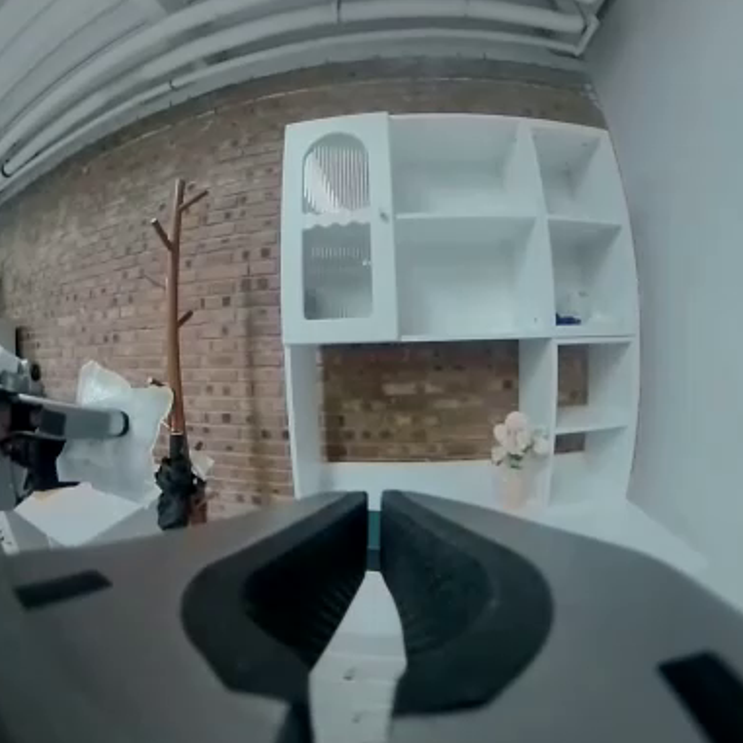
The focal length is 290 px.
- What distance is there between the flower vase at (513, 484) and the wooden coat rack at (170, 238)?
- 117.8 centimetres.
